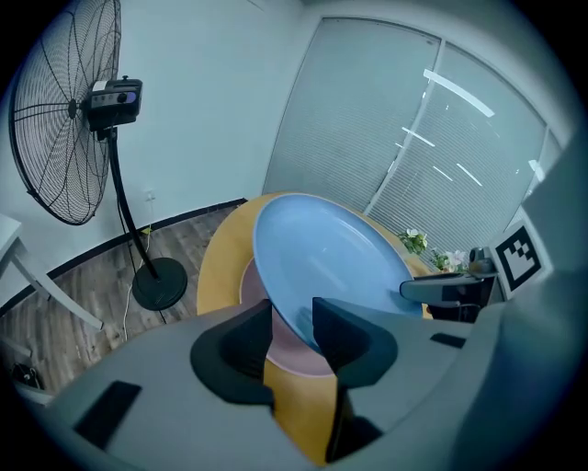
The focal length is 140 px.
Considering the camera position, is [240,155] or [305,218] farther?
[240,155]

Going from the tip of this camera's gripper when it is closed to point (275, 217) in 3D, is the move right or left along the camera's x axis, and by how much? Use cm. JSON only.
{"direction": "left", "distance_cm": 2.8}

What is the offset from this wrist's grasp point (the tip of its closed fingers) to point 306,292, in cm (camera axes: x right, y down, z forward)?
(0.5, 0.3, 1.7)

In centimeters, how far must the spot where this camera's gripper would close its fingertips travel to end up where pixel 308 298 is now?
1.7

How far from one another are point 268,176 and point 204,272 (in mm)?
1418

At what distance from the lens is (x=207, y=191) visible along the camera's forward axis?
1153 mm

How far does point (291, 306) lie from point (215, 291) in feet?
0.54

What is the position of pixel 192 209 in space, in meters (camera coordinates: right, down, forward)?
(-0.966, -0.231, 1.153)

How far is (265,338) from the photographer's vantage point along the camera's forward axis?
80 mm

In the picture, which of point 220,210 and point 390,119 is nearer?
point 390,119

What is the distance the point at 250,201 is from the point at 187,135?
0.90 meters

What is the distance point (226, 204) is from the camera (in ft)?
4.71

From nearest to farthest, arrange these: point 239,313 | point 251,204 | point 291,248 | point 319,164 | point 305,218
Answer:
point 239,313 → point 291,248 → point 305,218 → point 251,204 → point 319,164

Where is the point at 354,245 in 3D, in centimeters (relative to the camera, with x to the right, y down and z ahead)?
(8.8, 1.7, 19.0)

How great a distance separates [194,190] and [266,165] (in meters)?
0.77

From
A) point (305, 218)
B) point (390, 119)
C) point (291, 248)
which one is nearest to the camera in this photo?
point (291, 248)

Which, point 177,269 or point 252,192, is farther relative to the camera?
point 252,192

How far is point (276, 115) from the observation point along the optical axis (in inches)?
41.95

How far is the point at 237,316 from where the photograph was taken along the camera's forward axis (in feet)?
0.21

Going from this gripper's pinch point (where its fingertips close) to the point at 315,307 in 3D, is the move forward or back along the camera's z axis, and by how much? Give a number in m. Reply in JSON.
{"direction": "back", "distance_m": 0.021}

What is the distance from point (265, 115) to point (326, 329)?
1477mm

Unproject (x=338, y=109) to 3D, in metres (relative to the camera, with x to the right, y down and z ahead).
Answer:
(0.362, -0.993, 0.859)

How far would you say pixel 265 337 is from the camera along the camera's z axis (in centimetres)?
8.0

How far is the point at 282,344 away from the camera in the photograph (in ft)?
0.54

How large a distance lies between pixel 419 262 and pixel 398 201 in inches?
20.04

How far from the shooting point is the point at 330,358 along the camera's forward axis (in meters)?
0.07

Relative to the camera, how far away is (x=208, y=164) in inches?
39.17
